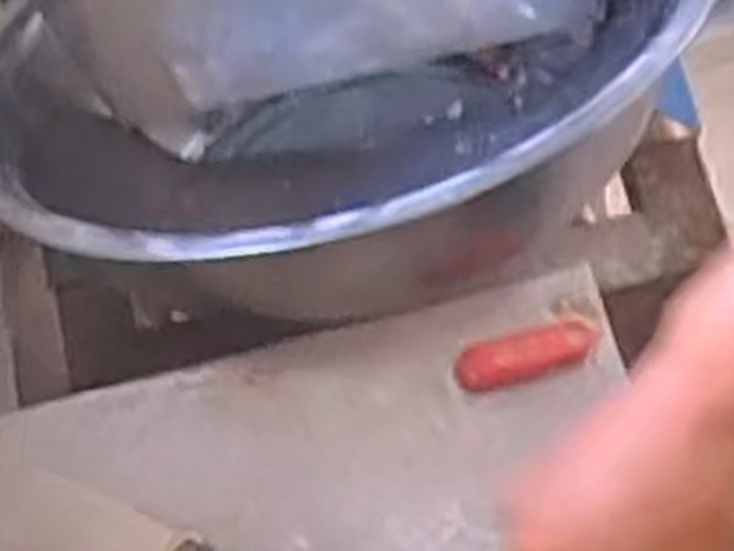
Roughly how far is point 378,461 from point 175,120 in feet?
1.057

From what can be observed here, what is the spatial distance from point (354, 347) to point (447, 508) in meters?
0.099

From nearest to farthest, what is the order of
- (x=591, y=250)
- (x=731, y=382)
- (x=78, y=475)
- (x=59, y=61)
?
(x=731, y=382), (x=78, y=475), (x=59, y=61), (x=591, y=250)

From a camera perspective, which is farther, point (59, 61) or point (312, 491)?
point (59, 61)

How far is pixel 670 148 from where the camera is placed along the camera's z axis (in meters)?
0.945

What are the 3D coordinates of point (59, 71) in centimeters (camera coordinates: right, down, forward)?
(-20.1, -13.3, 83.4)

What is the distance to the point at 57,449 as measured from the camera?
661 millimetres

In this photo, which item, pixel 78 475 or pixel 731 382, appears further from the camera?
pixel 78 475

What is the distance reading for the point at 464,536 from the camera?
2.113ft

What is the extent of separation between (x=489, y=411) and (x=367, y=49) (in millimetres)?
294

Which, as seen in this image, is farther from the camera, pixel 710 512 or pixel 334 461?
pixel 334 461

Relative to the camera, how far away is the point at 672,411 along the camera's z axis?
42.9 centimetres

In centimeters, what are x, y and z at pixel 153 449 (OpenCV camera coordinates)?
(-11.2, 9.1, 66.1)

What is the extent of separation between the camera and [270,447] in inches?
26.12

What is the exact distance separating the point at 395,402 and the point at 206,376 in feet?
0.333

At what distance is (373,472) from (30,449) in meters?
0.180

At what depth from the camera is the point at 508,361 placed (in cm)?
66.1

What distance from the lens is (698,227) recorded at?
92.2 cm

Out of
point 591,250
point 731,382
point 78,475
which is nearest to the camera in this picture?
point 731,382

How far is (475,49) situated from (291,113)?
133 millimetres

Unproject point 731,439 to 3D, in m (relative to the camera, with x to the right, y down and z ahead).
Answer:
(0.120, 0.054, 0.422)

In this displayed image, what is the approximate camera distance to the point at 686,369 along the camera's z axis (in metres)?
0.429

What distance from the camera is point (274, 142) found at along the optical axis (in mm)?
898
